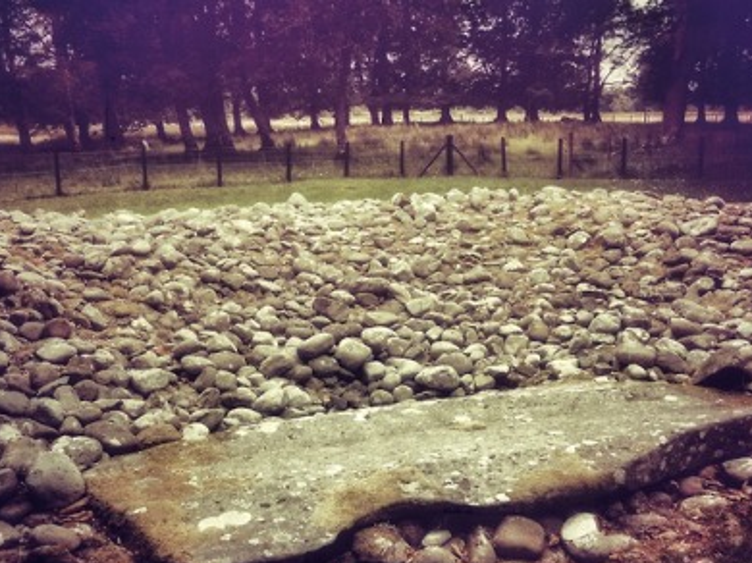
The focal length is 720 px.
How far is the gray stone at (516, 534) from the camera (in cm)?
370.7
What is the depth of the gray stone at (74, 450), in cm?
440.2
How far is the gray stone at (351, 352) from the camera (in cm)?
569.1
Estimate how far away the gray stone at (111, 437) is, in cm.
455.1
